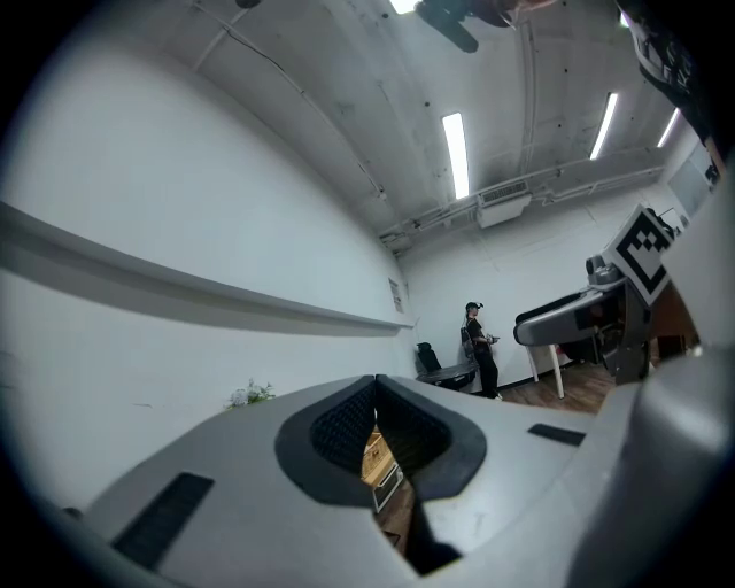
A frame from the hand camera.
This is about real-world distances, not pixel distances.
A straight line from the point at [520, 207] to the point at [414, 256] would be 7 feet long.
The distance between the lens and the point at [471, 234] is 10 feet.
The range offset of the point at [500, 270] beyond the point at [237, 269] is 7 feet.
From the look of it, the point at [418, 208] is 9 feet from the camera.
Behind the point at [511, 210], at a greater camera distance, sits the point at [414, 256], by 4 feet.
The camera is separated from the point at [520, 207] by 7 feet.
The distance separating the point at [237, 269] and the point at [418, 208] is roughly 9 feet.
